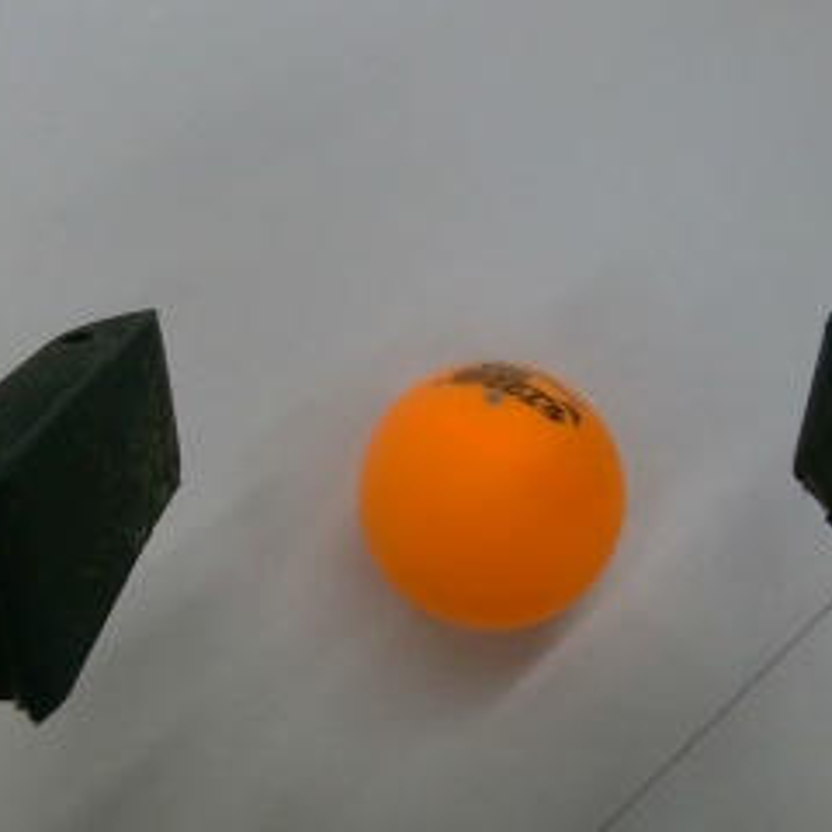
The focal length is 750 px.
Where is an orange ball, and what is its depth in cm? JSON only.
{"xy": [490, 497], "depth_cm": 9.7}
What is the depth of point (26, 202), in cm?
14.5
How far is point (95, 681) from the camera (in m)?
0.117
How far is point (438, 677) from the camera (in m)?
0.123
